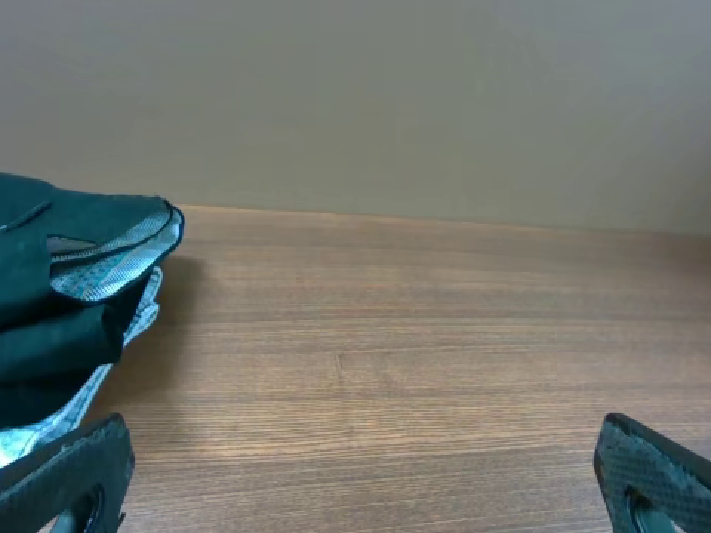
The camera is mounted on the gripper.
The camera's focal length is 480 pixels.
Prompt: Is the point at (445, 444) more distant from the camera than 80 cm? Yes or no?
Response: no

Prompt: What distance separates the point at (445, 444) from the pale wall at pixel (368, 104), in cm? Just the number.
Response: 39.9

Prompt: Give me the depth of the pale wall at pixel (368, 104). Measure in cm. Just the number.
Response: 56.6

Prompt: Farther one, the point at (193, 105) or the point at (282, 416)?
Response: point at (193, 105)

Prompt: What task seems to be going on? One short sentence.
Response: It looks like some fabric is being handled, perhaps to be picked up or folded, but the exact task isn't clear.

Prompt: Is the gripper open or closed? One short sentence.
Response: The gripper is open.

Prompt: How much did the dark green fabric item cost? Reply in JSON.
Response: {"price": null, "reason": "can't tell from the photo"}

